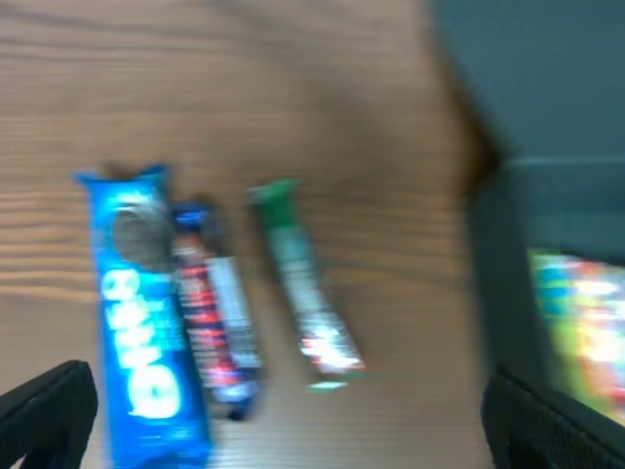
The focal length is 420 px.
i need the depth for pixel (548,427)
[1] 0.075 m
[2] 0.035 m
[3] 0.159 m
1
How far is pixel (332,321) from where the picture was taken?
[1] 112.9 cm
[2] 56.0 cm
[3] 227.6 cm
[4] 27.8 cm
4
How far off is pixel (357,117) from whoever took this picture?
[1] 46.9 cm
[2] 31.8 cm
2
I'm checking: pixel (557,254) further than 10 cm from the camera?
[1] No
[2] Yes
2
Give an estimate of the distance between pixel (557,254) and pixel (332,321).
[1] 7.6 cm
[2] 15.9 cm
2
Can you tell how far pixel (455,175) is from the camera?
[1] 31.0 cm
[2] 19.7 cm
1
